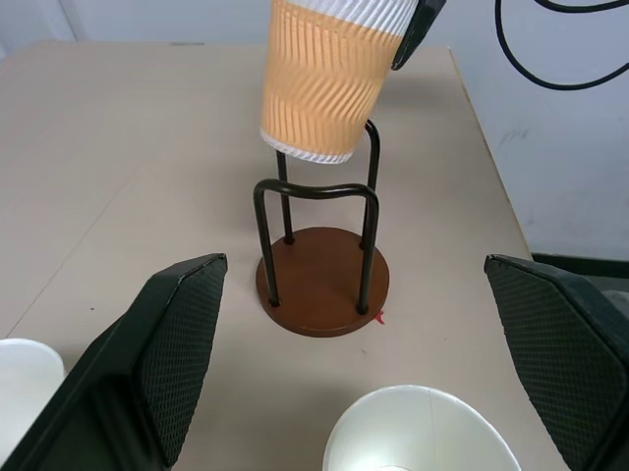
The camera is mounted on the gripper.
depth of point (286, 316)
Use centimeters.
Close to 27.8 cm.

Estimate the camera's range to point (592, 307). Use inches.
Approximately 2.6 in.

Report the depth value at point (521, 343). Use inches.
Depth: 3.4 in.

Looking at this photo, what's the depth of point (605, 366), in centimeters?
6.0 cm from the camera.

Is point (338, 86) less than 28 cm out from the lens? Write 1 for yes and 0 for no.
1

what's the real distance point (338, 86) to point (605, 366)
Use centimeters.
Looks like 16.5 cm.

